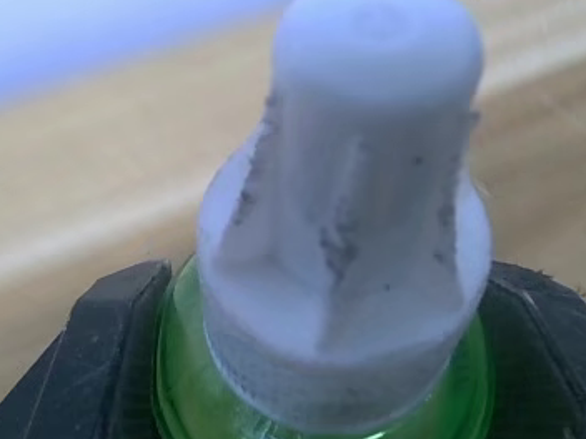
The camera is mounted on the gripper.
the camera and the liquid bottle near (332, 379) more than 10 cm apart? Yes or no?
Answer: No
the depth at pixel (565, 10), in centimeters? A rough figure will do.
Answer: 20 cm
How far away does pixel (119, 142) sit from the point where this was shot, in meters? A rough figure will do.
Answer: 0.16 m
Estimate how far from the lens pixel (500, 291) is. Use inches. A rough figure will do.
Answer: 3 in
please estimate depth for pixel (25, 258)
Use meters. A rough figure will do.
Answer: 0.14 m
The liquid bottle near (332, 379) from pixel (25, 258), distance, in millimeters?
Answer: 106 mm
